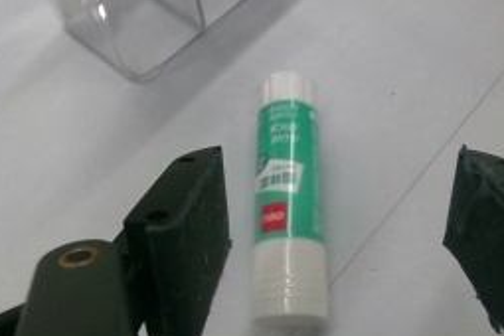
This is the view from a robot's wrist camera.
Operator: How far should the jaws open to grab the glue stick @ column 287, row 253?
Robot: About 22 mm.
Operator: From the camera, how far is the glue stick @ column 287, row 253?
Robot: It's about 139 mm away.
